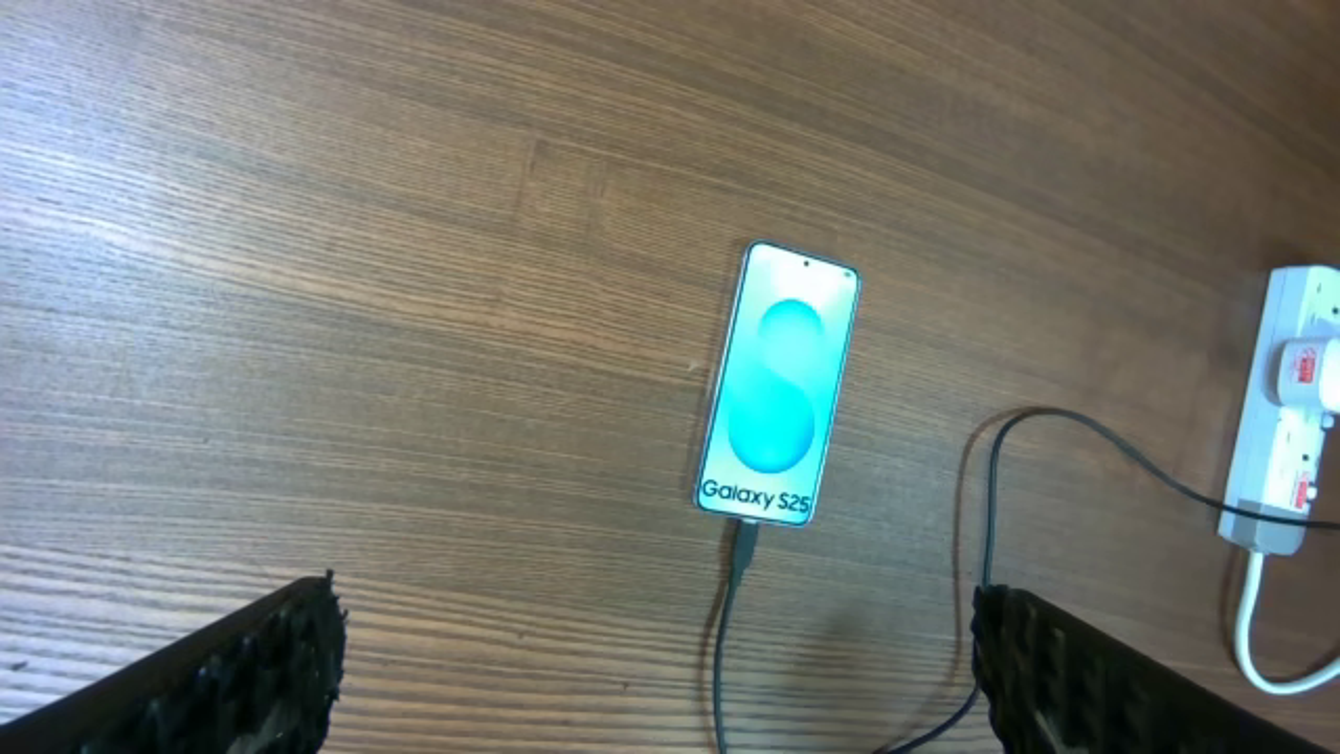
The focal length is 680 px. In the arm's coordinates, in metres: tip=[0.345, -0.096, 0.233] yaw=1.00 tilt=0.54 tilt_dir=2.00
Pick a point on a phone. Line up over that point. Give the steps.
Phone: pixel (792, 317)
Where the gripper would land: (513, 440)
Error right in the image: about 0.146 m
Error up in the image: about 0.064 m
Image right, in the arm's axes = (cos(yaw), sin(yaw)) = (cos(1.00), sin(1.00)) = (0.540, 0.841)
Image up, in the arm's axes = (-sin(yaw), cos(yaw)) = (-0.841, 0.540)
Move = error right * image right + error up * image up = 0.146 * (0.540, 0.841) + 0.064 * (-0.841, 0.540) = (0.025, 0.157) m
New position = tip + move = (0.345, -0.096) + (0.025, 0.157) = (0.370, 0.061) m
Distance to move = sqrt(0.025^2 + 0.157^2) = 0.159 m
Lined up before moving (within 0.02 m)? 0.159 >= 0.02, so no
